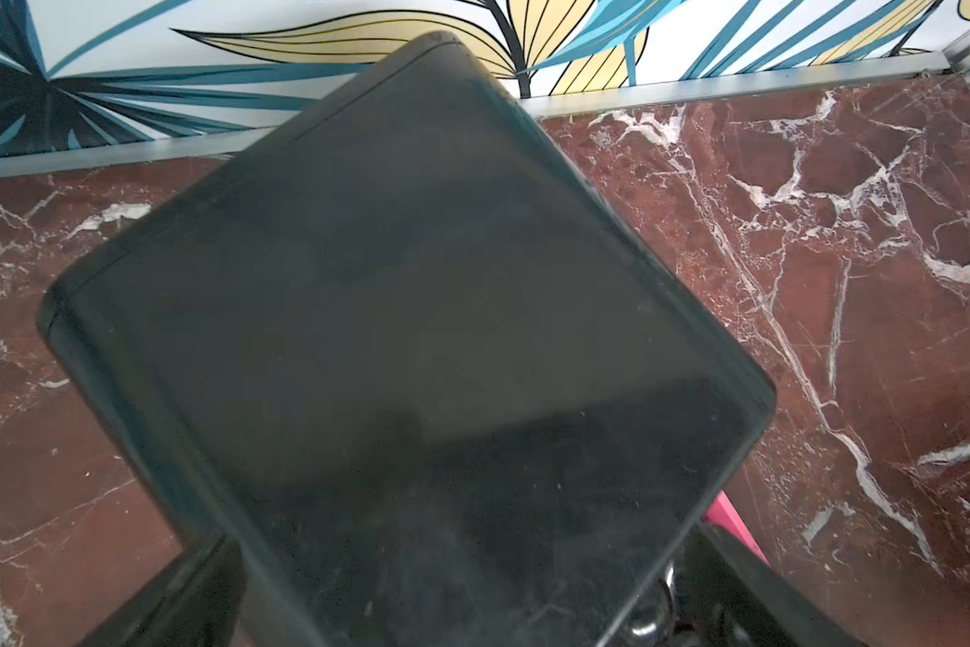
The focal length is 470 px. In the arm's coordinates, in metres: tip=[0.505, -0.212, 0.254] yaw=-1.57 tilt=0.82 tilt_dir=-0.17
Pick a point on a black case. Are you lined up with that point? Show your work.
Black case: pixel (396, 367)
Where the gripper would land if lowered vertically: (434, 516)
Offset right in the picture ≈ -0.013 m
Offset up in the picture ≈ 0.042 m
Picture right, in the arm's axes = (cos(yaw), sin(yaw)) = (cos(-1.57), sin(-1.57)) = (0.001, -1.000)
Picture up, in the arm's axes = (-sin(yaw), cos(yaw)) = (1.000, 0.001)
Move = offset right · picture right + offset up · picture up = -0.013 · (0.001, -1.000) + 0.042 · (1.000, 0.001) = (0.042, 0.013) m
New position = tip + move = (0.505, -0.212) + (0.042, 0.013) = (0.547, -0.199) m
Length of the move = √(0.042² + 0.013²) = 0.044 m
Lined up (within 0.02 m)? 0.044 ≥ 0.02, so no
